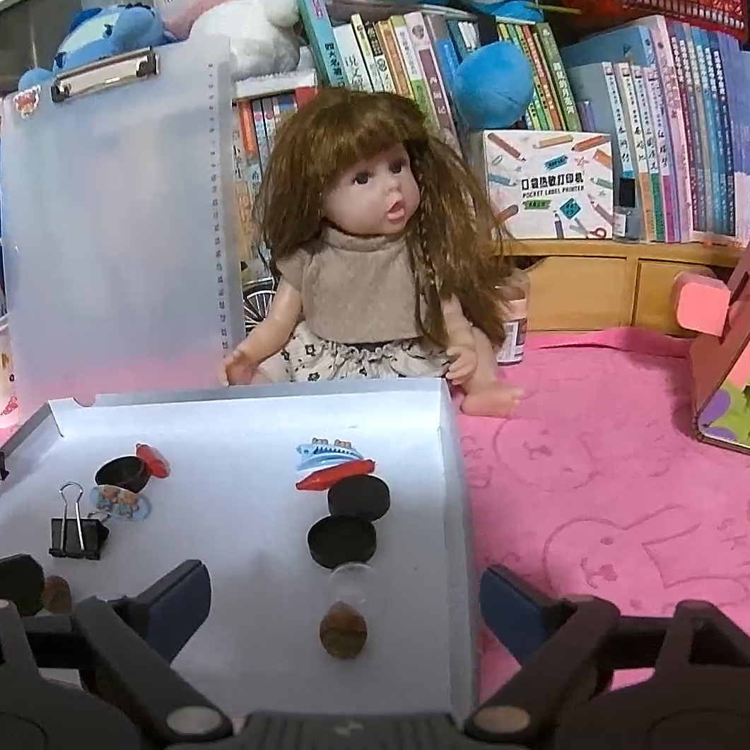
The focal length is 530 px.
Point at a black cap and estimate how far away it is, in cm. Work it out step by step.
Location: (338, 539)
Opposite edges: (309, 546), (375, 534)
Size in pixels = √((375 - 309)² + (546 - 534)²) = 67 px
Real size ≈ 3.3 cm
Distance from the camera = focal length × real size / size in pixels = 530 × 3.3 / 67 = 26.1 cm
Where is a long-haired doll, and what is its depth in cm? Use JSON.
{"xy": [377, 226], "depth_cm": 32.5}
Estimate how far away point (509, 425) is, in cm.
33.7
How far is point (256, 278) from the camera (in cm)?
38.5
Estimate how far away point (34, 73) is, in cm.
34.8
